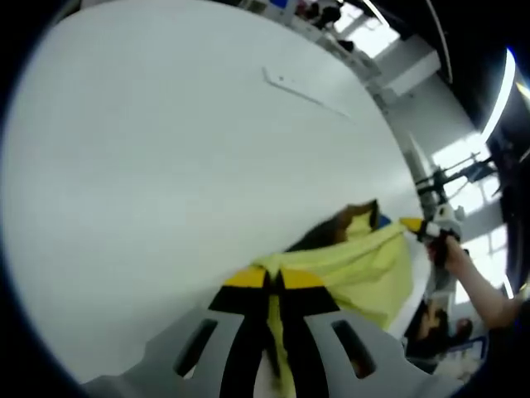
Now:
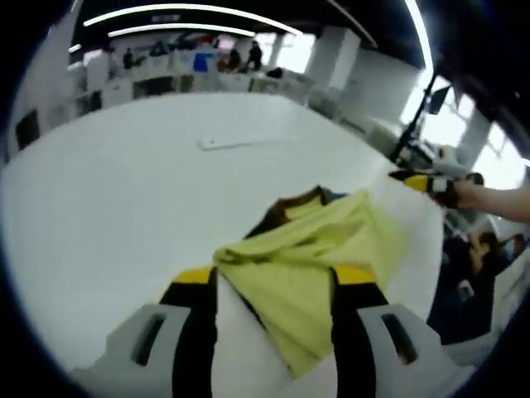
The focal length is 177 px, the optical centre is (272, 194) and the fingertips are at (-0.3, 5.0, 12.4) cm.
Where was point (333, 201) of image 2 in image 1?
[380, 228]
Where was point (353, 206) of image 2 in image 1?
[388, 243]
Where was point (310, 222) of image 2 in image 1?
[356, 248]
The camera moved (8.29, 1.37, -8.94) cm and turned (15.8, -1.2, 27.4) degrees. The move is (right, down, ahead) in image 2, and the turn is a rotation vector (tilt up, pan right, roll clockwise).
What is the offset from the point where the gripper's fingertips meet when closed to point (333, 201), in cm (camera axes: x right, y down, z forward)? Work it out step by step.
Same point in image 1: (380, 228)
Lens distortion: too large to triangulate
Depth by eye ≈ 32.4 cm
Right of the camera ≈ 11.7 cm
Down from the camera ≈ 1.3 cm
From the fingertips = (right, down, depth) - fingertips = (11.7, 1.3, 32.4) - (-0.3, 5.0, 12.4) = (12.0, -3.7, 20.0) cm
If I closed now, would that point be between the fingertips? no
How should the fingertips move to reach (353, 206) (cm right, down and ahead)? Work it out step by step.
Same point in image 1: (388, 243)
Lens distortion: too large to triangulate
Depth by eye ≈ 31.5 cm
Right of the camera ≈ 15.7 cm
Down from the camera ≈ 2.4 cm
From the fingertips = (right, down, depth) - fingertips = (15.7, 2.4, 31.5) - (-0.3, 5.0, 12.4) = (16.0, -2.6, 19.1) cm
If I closed now, would that point be between the fingertips? no
